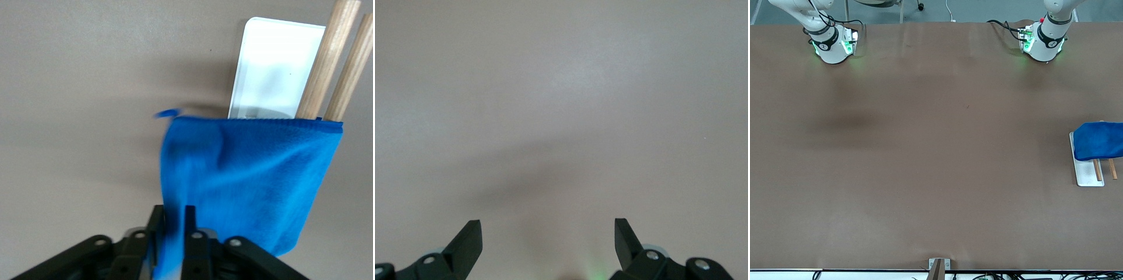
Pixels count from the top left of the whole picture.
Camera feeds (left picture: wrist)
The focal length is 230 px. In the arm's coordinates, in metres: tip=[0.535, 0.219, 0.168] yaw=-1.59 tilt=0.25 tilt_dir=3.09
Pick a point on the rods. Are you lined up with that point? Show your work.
Rods: pixel (326, 63)
Spot straight below the gripper: (174, 228)
Offset right in the picture ≈ 0.112 m
Offset up in the picture ≈ 0.110 m
Picture right, in the arm's axes = (cos(yaw), sin(yaw)) = (cos(-1.59), sin(-1.59)) = (-0.019, -1.000)
Picture up, in the arm's axes = (-sin(yaw), cos(yaw)) = (1.000, -0.019)
Move = offset right × picture right + offset up × picture up = 0.112 × (-0.019, -1.000) + 0.110 × (1.000, -0.019) = (0.108, -0.114) m
Target = tip + move = (0.535, 0.219) + (0.108, -0.114) = (0.643, 0.105) m
Length of the move = √(0.108² + (-0.114)²) = 0.157 m
Lined up (within 0.02 m)? 0.157 ≥ 0.02, so no
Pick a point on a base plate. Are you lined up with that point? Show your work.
Base plate: pixel (274, 63)
Spot straight below the gripper: (174, 228)
Offset right in the picture ≈ 0.123 m
Offset up in the picture ≈ 0.109 m
Picture right, in the arm's axes = (cos(yaw), sin(yaw)) = (cos(-1.59), sin(-1.59)) = (-0.019, -1.000)
Picture up, in the arm's axes = (-sin(yaw), cos(yaw)) = (1.000, -0.019)
Move = offset right × picture right + offset up × picture up = 0.123 × (-0.019, -1.000) + 0.109 × (1.000, -0.019) = (0.107, -0.125) m
Target = tip + move = (0.535, 0.219) + (0.107, -0.125) = (0.642, 0.094) m
Length of the move = √(0.107² + (-0.125)²) = 0.165 m
Lined up (within 0.02 m)? 0.165 ≥ 0.02, so no
